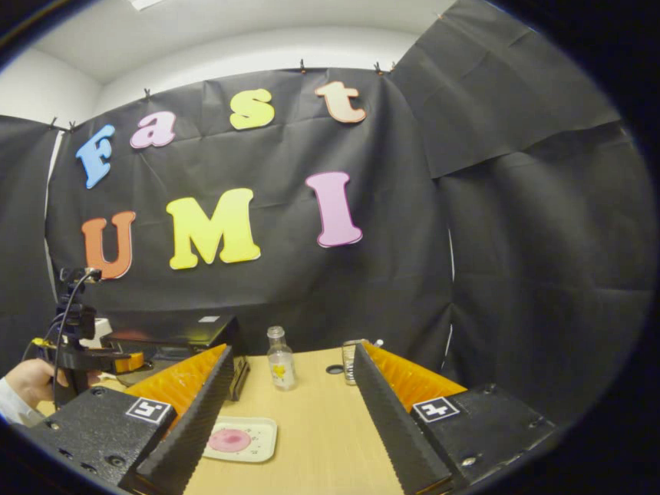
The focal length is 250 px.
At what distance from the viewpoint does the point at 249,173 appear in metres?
0.845

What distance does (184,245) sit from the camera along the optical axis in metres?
0.788

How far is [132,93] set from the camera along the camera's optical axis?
771 millimetres

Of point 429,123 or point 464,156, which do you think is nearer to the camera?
point 464,156

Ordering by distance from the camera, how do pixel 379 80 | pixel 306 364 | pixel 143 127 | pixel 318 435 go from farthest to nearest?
pixel 379 80 → pixel 143 127 → pixel 306 364 → pixel 318 435

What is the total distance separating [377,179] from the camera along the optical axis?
0.900 metres

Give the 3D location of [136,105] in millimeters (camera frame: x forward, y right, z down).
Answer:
(756, -948, -865)

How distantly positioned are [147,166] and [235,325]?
2.705ft

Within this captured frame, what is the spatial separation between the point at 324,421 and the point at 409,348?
0.566 metres

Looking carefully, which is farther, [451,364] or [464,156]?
[451,364]

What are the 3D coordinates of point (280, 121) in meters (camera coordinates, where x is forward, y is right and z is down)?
(0.881, -0.182, -0.592)

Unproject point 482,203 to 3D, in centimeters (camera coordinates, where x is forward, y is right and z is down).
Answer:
(67.7, 50.2, -15.9)

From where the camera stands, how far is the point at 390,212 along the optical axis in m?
0.888

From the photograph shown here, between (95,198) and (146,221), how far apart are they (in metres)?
0.370

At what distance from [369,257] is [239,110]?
884 mm

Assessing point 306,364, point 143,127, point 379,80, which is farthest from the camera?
point 379,80

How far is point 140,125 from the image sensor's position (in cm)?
75.9

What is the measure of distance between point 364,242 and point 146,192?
890mm

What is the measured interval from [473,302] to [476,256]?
17.8 centimetres

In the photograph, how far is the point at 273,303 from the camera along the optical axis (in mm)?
814

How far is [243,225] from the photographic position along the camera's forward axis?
2.716 ft

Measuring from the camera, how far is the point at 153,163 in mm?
778

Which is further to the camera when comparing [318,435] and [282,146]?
[282,146]
